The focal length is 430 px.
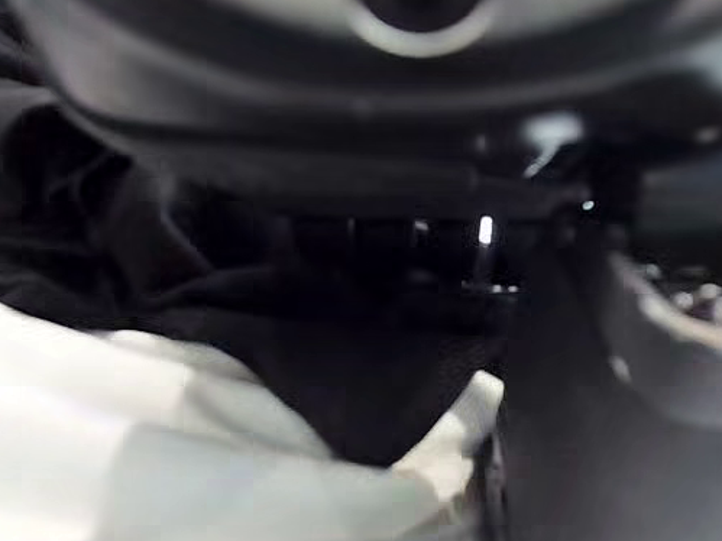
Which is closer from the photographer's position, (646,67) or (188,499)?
(646,67)

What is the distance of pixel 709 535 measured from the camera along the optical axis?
5.1 cm

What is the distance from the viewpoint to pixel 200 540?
0.381ft

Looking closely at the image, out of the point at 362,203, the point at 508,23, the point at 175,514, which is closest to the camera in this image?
the point at 508,23

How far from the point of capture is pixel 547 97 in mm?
51

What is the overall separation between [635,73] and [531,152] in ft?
0.05

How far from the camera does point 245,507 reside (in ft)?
0.39

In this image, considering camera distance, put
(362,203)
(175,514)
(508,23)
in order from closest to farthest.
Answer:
1. (508,23)
2. (362,203)
3. (175,514)

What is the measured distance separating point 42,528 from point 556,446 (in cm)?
13.4

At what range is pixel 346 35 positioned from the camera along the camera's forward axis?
0.05 m

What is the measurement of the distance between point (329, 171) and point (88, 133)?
8.5cm

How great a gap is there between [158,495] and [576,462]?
112 mm

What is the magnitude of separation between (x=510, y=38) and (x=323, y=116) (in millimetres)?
24

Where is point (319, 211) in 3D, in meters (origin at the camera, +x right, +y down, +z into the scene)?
(-0.008, -0.012, 0.088)

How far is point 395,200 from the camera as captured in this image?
7.6 centimetres

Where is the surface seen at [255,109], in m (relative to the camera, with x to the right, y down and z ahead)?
(-0.014, -0.021, 0.061)

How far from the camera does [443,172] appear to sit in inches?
2.50

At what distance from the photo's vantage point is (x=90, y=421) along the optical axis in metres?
0.13

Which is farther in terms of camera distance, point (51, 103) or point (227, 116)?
point (51, 103)

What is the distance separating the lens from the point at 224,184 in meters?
0.08

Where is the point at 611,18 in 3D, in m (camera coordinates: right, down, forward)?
(0.027, -0.027, 0.044)

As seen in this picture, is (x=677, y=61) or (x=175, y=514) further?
(x=175, y=514)

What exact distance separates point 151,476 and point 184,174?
8.7 centimetres
